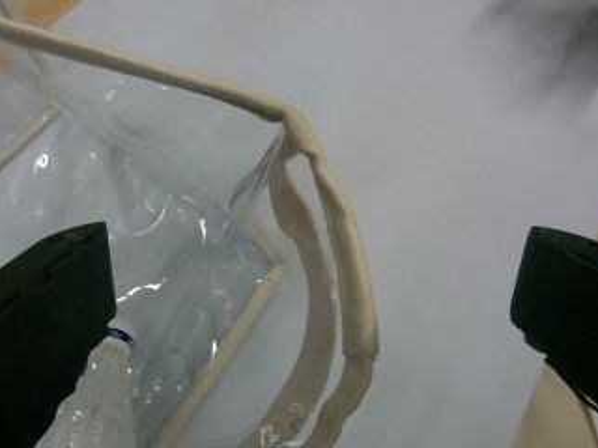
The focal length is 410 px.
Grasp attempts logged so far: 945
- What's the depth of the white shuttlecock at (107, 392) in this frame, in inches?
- 9.8 inches
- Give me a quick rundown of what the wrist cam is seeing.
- A clear plastic bag or pouch with beige fabric edging takes up the left and middle of the view, with a white shuttlecock at the lower left. Dark gripper fingers show at the left and right edges. Most of the background is a plain pale surface.
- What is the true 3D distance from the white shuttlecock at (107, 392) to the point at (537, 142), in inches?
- 15.3 inches
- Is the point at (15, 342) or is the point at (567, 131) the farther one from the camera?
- The point at (567, 131)
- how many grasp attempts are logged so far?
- 945 grasp attempts have been logged so far.
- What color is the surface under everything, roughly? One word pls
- Gray
